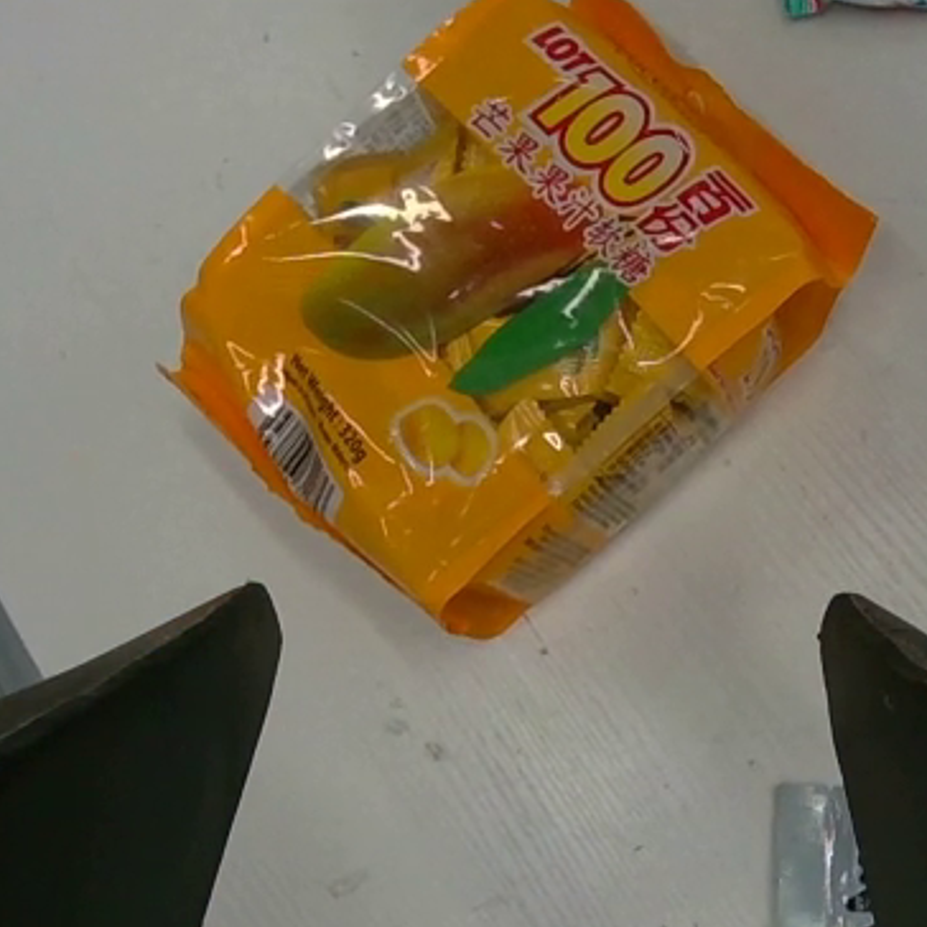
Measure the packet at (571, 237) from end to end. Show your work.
Real span ≈ 17.0 cm
Edge pixels: (296, 507), (722, 90)
Span in pixels = √((722 - 296)² + (507 - 90)²) = 596 px
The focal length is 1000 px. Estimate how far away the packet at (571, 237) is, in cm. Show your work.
Distance from the camera = focal length × real span / span in pixels = 1000 × 17.0 / 596 = 28.5 cm
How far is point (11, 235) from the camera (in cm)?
37.9
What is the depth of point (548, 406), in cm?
26.7
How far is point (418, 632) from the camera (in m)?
0.33
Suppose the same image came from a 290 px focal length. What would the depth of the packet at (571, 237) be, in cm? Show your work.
Distance from the camera = focal length × real span / span in pixels = 290 × 17.0 / 596 = 8.3 cm
